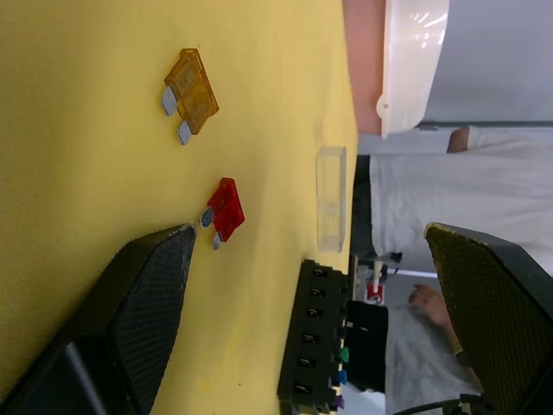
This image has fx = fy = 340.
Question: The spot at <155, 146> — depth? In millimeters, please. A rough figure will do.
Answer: 82 millimetres

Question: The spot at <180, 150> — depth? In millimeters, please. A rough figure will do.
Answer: 93 millimetres

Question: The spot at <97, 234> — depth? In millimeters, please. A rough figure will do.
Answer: 66 millimetres

